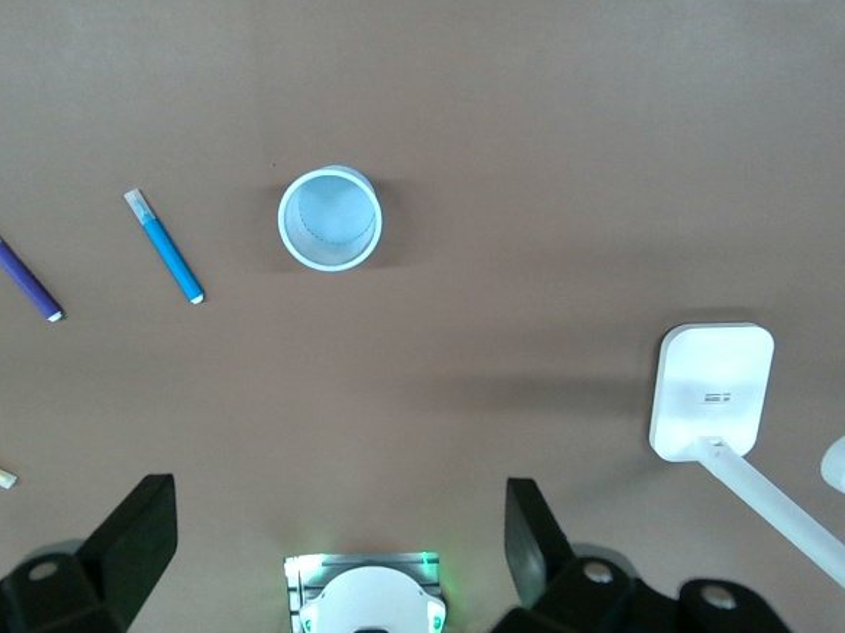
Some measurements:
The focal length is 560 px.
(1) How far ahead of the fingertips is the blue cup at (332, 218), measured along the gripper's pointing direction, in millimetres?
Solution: Approximately 425 millimeters
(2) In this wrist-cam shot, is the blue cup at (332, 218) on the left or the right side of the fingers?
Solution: Left
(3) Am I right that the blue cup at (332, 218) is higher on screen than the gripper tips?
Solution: Yes
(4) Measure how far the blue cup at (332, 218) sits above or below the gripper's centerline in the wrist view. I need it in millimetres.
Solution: Up 83 millimeters
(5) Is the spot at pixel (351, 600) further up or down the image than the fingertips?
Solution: Down
